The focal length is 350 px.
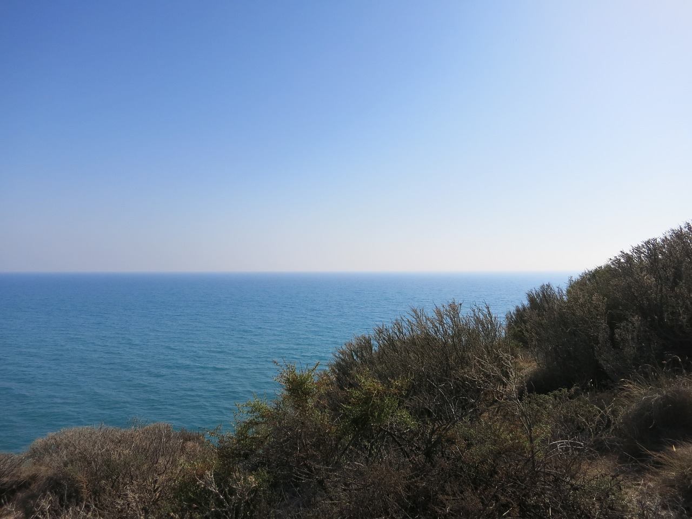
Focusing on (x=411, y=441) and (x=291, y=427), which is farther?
(x=291, y=427)

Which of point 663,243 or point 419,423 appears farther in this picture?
point 663,243

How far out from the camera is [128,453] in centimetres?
705

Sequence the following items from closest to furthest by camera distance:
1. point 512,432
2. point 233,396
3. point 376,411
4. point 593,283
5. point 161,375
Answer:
point 512,432 < point 376,411 < point 593,283 < point 233,396 < point 161,375

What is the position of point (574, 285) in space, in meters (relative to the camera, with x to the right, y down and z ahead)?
(7.91, 0.89, 12.13)

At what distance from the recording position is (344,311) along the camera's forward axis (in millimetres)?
54875

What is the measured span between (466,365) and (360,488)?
3.92m

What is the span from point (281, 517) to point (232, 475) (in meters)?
1.16

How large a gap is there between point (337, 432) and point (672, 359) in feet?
19.5

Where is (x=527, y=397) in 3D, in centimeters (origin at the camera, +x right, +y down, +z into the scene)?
(319, 242, 616)

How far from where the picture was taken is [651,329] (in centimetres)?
652

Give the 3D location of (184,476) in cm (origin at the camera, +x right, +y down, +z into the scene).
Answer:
(-242, 325, 525)

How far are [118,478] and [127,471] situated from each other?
17 cm

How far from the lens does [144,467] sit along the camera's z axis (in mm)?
6250

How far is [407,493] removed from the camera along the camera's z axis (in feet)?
11.3

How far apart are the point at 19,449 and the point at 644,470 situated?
22139 mm

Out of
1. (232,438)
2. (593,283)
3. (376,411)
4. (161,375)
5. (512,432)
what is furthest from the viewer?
(161,375)

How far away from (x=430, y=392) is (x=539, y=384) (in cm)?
292

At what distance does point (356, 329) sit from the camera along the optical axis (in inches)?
1484

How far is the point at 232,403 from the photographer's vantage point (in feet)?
66.1

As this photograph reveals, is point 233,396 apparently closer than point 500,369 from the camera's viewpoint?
No

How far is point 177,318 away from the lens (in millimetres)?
53812

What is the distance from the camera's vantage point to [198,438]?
11.5 metres
